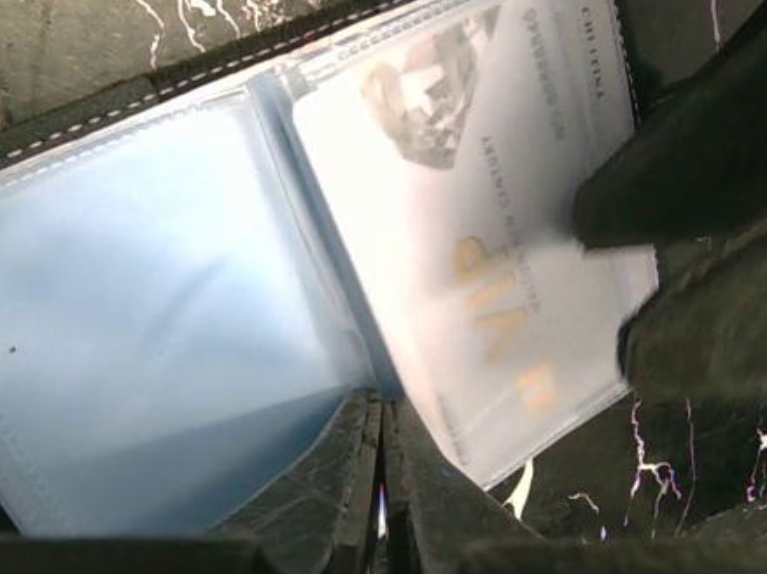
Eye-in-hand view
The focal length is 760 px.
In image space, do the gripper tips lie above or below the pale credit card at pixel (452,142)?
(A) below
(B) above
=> A
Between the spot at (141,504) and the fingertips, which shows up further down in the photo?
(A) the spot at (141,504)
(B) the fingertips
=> A
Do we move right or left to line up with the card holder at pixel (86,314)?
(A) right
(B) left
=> B
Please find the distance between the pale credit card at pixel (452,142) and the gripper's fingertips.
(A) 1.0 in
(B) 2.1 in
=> B
